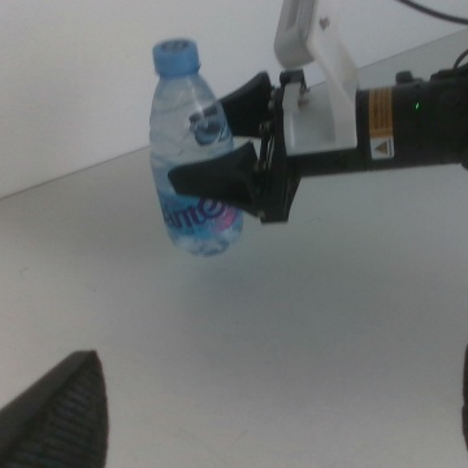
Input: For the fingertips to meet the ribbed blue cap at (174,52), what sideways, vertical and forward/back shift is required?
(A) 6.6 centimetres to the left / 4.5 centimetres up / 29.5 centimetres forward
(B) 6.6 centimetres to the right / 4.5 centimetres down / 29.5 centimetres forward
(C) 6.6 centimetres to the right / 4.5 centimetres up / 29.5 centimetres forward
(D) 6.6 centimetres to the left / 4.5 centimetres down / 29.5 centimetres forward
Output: A
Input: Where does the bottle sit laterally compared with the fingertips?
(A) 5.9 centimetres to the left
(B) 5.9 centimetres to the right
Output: A
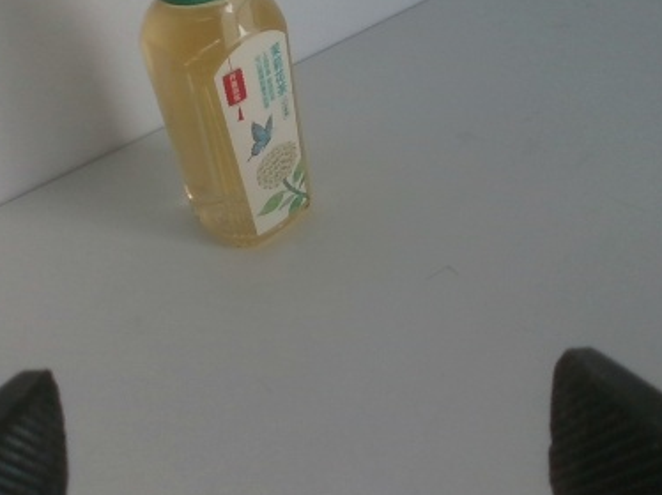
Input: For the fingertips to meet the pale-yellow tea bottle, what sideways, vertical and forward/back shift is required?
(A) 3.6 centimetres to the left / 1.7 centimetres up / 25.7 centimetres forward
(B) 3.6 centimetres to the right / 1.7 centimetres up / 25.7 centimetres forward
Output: A
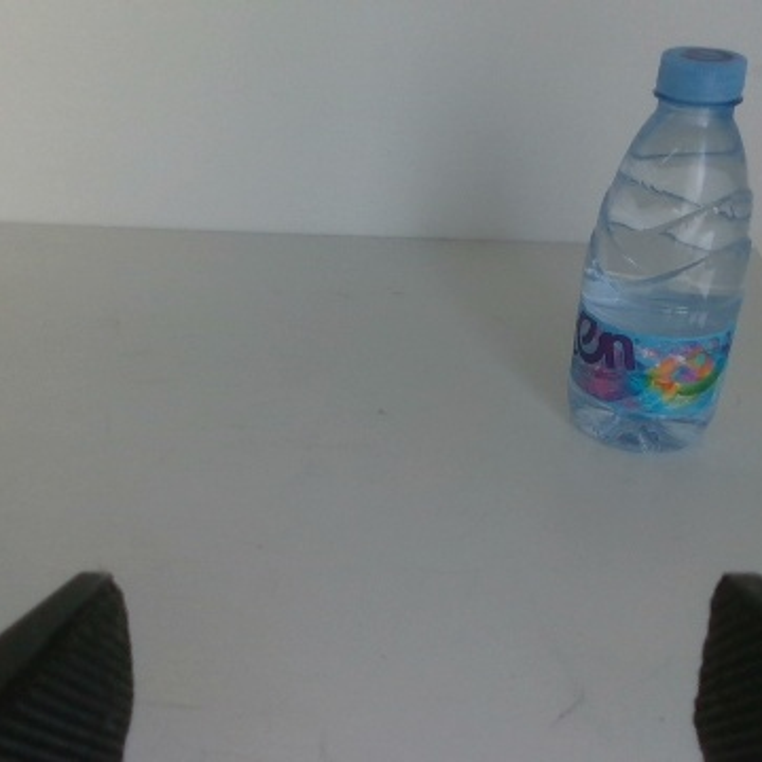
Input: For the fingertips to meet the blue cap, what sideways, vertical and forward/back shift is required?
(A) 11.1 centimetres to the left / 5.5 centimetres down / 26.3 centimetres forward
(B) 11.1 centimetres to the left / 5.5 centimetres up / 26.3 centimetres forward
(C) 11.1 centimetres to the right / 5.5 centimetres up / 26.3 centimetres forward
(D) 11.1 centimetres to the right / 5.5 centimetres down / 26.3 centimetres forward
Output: C
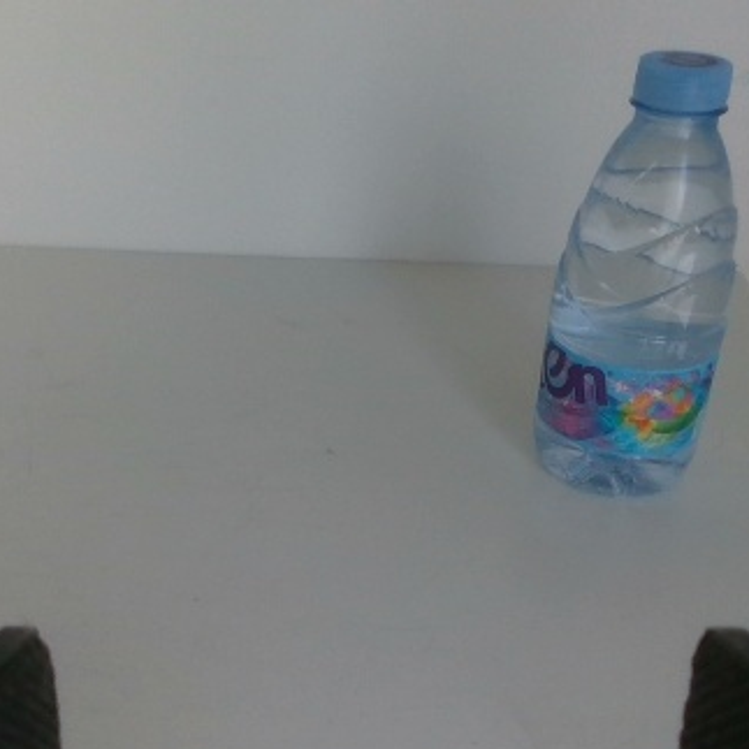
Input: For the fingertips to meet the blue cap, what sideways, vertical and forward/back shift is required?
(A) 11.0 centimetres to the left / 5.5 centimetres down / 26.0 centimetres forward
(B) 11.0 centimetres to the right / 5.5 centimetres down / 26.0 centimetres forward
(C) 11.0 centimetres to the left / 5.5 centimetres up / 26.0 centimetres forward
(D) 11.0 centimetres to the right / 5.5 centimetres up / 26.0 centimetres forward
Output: D
